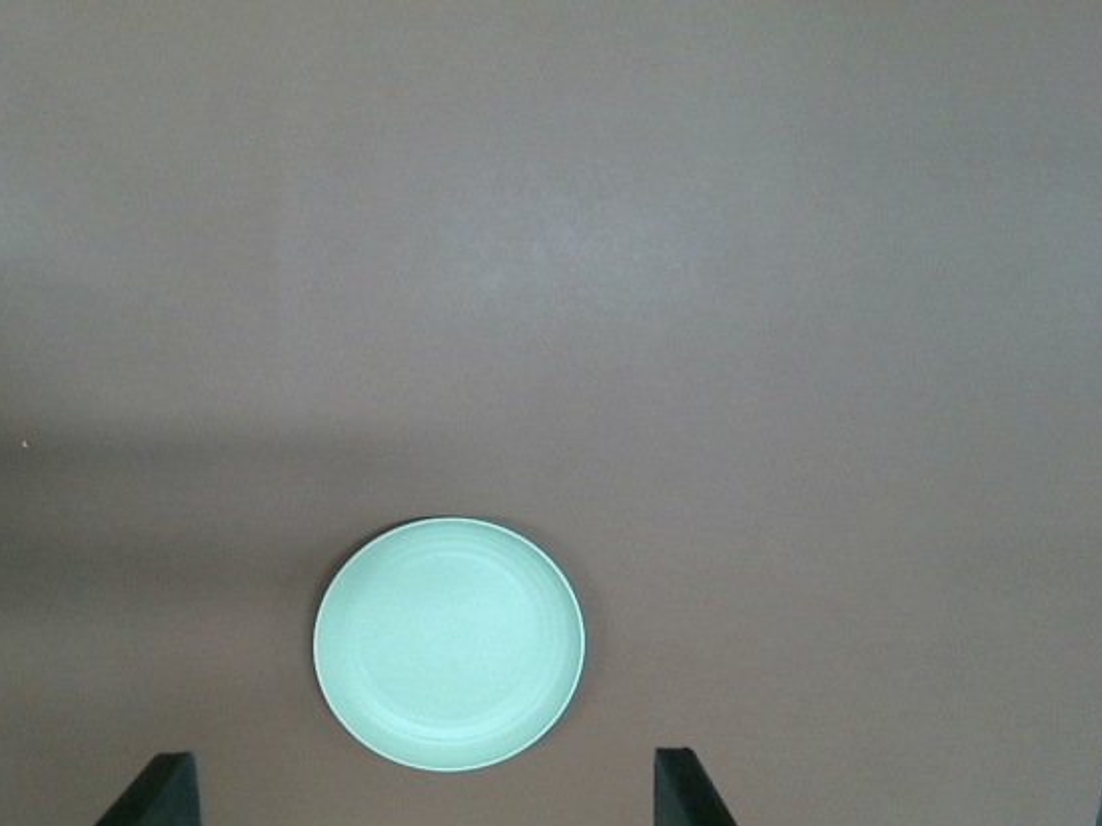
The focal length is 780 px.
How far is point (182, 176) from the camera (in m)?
0.581
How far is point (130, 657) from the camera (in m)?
0.657
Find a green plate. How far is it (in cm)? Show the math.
Position in the image: (448, 643)
Opposite edges: (314, 644), (585, 644)
Size in the image = 585 - 314 = 271 px
True size: about 22.7 cm
Distance = focal length * true size / size in the image = 780 * 22.7 / 271 = 65.3 cm
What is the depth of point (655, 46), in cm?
57.5
